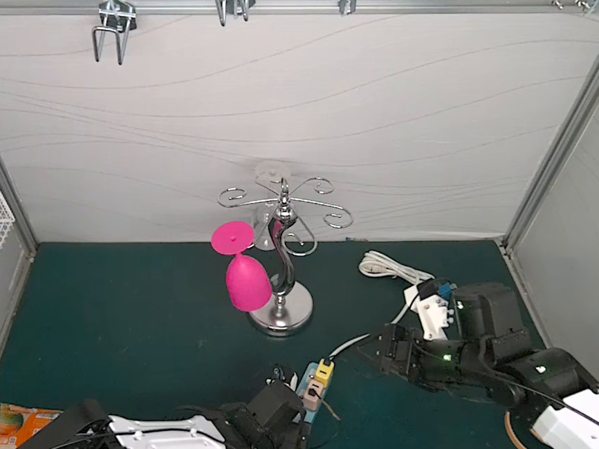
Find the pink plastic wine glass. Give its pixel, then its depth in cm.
(247, 284), 93.3 cm
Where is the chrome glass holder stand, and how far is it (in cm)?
(283, 231), 93.5 cm
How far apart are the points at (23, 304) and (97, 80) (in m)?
0.515
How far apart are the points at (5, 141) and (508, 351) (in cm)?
101.1
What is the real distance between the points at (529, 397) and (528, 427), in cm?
3.8
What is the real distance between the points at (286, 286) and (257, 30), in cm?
47.8
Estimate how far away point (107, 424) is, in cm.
50.5
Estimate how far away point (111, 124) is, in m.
1.033
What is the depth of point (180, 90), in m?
0.972
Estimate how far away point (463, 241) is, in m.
1.221
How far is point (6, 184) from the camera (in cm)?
110.7
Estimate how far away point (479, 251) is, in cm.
122.9
